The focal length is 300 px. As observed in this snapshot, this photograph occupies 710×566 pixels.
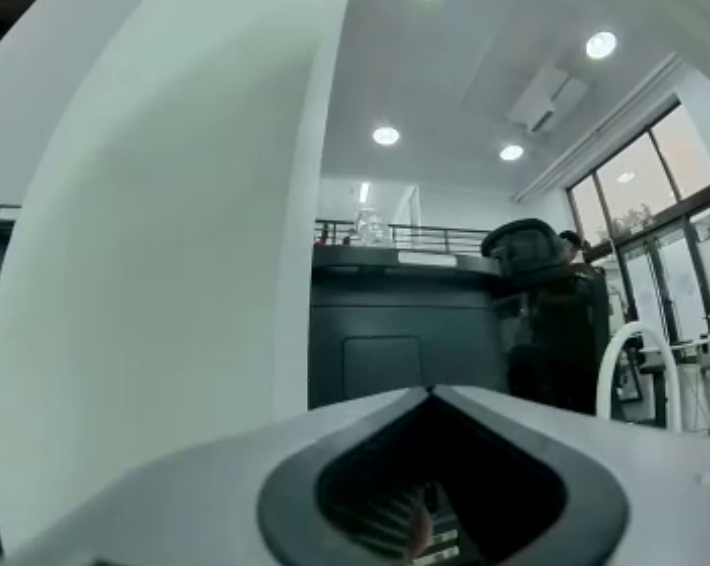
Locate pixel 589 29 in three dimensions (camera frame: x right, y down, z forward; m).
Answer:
(3.339, -3.747, 2.720)

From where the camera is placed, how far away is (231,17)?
23.0 centimetres

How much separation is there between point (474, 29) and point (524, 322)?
467.6 cm

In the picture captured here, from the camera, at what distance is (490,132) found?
5.04 metres

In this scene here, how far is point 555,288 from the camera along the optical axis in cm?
75.0

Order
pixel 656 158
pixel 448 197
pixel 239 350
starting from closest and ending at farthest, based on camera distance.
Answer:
1. pixel 239 350
2. pixel 656 158
3. pixel 448 197

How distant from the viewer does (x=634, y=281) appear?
431.2cm

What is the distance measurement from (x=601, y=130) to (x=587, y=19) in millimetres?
2182

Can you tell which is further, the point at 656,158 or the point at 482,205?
the point at 482,205

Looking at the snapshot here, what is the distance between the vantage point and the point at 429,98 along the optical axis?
15.031 feet

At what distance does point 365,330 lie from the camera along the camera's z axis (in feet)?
2.00

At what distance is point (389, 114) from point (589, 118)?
3.88 meters

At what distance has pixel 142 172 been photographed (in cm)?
18.8

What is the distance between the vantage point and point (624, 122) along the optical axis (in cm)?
363.4

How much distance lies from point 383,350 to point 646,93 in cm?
627.7

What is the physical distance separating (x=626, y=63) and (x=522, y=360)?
5.78 meters

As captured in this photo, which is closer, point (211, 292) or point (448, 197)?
point (211, 292)

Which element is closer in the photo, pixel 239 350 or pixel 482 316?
pixel 239 350

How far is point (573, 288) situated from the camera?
70.5 centimetres

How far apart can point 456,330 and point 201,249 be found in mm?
581

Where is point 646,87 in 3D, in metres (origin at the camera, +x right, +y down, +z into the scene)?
(4.706, -3.165, 2.968)

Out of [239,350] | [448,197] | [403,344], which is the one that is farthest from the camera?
[448,197]

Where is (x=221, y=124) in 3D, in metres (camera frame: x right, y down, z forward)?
(-0.102, -0.113, 0.203)
